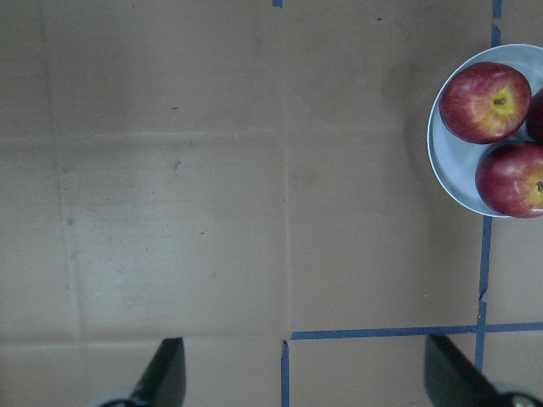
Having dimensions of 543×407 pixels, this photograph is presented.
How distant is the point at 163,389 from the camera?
0.391 feet

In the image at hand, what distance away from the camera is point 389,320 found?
478 mm

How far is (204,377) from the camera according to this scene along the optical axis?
0.483 meters

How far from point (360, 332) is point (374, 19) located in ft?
1.181

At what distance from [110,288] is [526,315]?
0.504m

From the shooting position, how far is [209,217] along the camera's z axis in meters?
0.452

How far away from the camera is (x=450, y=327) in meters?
0.482

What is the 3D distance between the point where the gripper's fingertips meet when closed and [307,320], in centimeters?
32.7

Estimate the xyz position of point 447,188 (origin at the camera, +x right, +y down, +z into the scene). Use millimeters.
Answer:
(193, -18, 435)

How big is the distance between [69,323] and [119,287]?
0.246 ft

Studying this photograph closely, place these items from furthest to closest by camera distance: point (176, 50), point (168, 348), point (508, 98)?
point (176, 50) > point (508, 98) > point (168, 348)

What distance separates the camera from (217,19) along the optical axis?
0.419 metres

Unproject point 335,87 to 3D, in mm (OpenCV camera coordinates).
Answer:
(69, -129, 433)

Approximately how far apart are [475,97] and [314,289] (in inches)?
10.46

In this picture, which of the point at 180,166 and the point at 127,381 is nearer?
the point at 180,166

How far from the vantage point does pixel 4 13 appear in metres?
0.412

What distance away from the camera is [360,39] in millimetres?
426

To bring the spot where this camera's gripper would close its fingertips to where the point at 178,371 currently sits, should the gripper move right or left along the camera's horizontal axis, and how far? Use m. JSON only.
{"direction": "left", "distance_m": 0.045}

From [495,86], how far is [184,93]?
0.312m

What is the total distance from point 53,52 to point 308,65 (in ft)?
0.897

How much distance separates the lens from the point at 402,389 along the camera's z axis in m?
0.494

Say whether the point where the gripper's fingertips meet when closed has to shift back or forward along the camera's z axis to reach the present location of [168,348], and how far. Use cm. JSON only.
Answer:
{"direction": "back", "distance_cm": 2.5}

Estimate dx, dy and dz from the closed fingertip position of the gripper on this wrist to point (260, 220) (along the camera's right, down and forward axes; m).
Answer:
(-0.027, -0.040, 0.294)

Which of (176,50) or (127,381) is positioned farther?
(127,381)

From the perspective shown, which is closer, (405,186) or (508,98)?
(508,98)

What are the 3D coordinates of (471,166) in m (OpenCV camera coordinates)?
(0.225, -0.043, 0.445)

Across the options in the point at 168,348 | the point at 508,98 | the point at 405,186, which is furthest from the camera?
the point at 405,186
